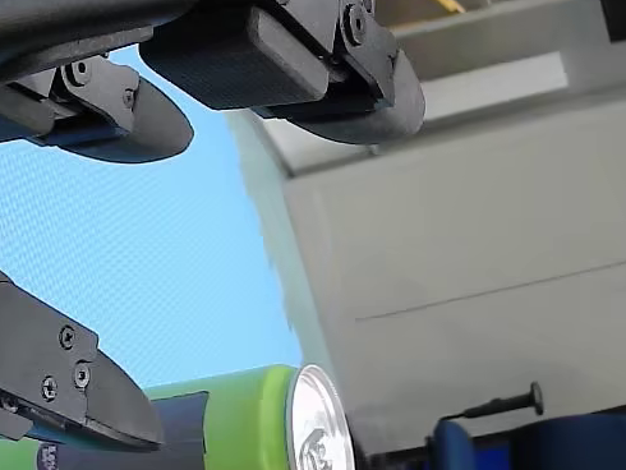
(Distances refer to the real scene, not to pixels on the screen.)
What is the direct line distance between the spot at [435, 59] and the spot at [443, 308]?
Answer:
0.8 metres
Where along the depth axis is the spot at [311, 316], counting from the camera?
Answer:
2.7 metres
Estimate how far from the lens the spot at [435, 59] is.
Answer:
2.7 metres
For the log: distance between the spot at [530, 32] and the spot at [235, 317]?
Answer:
2.3 metres
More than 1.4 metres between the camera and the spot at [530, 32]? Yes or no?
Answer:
Yes
